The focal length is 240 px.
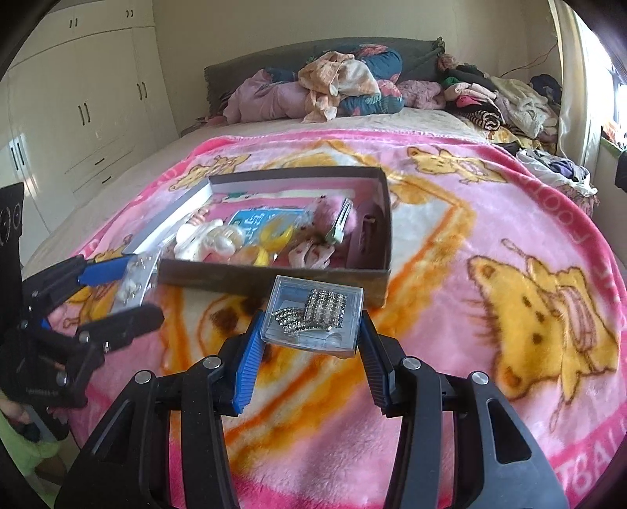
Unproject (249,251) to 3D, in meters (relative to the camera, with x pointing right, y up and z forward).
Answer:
(-0.061, 0.006, 0.230)

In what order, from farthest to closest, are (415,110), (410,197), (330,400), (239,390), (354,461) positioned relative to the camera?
1. (415,110)
2. (410,197)
3. (330,400)
4. (354,461)
5. (239,390)

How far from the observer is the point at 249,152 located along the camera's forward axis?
0.584 metres

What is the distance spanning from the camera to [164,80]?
190.2 centimetres

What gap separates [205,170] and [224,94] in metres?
1.855

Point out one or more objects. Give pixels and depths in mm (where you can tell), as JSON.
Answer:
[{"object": "blue card", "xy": [258, 218]}, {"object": "pink cartoon-bear blanket", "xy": [510, 274], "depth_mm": 181}, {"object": "pink pom-pom", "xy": [330, 210], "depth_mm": 208}]

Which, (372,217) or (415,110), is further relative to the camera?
(415,110)

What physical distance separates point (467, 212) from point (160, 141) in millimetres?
3055

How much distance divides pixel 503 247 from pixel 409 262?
128mm

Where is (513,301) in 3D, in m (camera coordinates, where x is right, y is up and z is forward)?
(0.180, -0.040, 0.156)

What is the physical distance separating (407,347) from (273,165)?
447mm

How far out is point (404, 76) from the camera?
52.54 inches

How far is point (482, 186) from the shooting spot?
12.93 inches

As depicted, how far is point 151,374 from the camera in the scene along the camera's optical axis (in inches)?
2.48

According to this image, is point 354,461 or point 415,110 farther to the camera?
point 415,110

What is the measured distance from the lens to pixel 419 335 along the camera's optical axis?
0.158 m

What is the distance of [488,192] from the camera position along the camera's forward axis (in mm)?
313

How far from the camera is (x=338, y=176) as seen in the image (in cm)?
34.8
